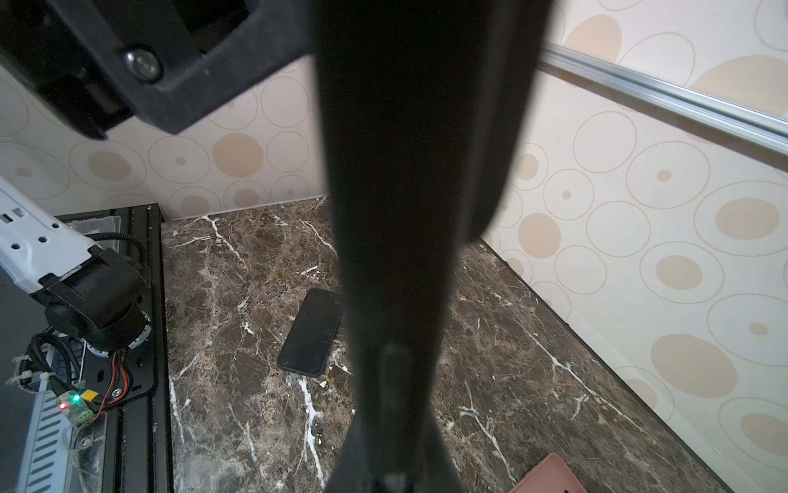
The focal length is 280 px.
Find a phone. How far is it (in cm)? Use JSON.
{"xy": [302, 358], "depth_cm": 44.1}
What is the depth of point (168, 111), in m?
0.078
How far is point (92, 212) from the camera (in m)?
0.560
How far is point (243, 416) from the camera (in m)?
0.377
